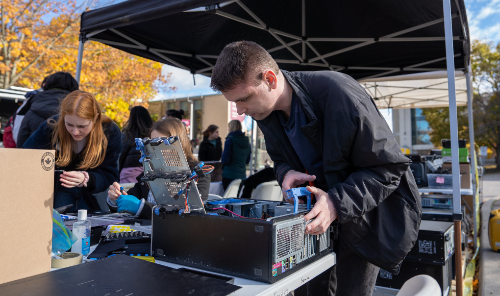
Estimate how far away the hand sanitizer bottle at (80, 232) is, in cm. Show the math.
Endpoints: (86, 209), (82, 254)
Real size ≈ 17.4 cm
Apparent size = √((86 − 82)² + (254 − 209)²) = 45 px
Focal length ≈ 330 px
Depth = focal length × real size / apparent size = 330 × 17.4 / 45 = 127.6 cm
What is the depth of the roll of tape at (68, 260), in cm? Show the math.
Endpoints: (51, 263), (82, 255)
Real size ≈ 10.9 cm
Apparent size = √((82 − 51)² + (263 − 255)²) = 32 px
Depth = focal length × real size / apparent size = 330 × 10.9 / 32 = 112.4 cm
